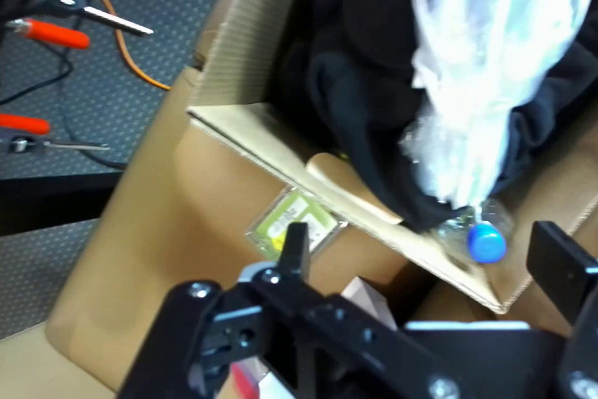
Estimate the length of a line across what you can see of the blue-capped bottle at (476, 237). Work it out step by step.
Physical size ≈ 7.0 cm
Opposite edges: (449, 255), (511, 216)
Size in the image = sqrt((511 - 449)^2 + (255 - 216)^2) = 73 px
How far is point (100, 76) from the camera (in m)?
1.208
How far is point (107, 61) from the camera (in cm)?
119.6
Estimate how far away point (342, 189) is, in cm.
38.5
